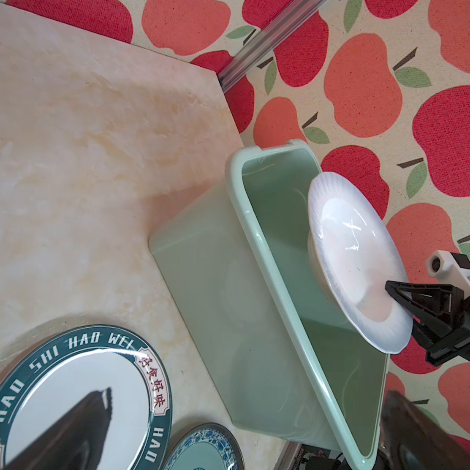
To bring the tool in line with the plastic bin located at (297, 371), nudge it right.
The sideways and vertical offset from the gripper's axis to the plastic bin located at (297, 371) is 0.06 m to the right and 0.17 m down.
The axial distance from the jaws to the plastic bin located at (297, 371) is 0.16 m.
